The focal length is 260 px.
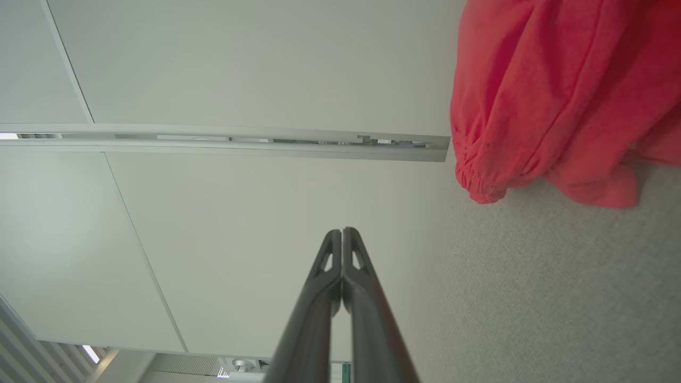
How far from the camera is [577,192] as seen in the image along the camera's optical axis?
0.159 meters

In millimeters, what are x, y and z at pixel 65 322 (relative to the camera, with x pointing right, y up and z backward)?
(-1266, -506, -1145)

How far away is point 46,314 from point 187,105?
128.2cm

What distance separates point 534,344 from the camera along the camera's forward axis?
19.0cm

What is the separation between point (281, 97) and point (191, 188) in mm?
400

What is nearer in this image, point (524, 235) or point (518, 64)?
point (518, 64)

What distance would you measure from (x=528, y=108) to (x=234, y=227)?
0.851 m

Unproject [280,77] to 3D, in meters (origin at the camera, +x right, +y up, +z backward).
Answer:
(-0.149, 0.335, -0.651)

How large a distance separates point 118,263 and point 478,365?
3.920 feet

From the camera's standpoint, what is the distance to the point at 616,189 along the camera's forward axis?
0.138m

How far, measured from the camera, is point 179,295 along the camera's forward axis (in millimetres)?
1010

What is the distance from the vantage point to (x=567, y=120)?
5.33 inches

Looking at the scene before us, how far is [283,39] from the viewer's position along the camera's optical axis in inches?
23.99

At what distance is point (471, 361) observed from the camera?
0.277 meters

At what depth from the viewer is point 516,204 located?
0.712ft

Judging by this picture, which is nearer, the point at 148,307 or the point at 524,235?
the point at 524,235

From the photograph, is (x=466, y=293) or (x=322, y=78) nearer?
(x=466, y=293)

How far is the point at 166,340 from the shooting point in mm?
1159

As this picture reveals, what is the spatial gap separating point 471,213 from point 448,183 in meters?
0.085

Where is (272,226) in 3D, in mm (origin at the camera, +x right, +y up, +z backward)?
(-222, -45, -854)

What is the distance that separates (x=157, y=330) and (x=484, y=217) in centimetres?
138.3

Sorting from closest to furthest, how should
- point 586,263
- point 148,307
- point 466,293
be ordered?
point 586,263
point 466,293
point 148,307

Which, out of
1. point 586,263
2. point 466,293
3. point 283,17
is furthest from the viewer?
point 283,17
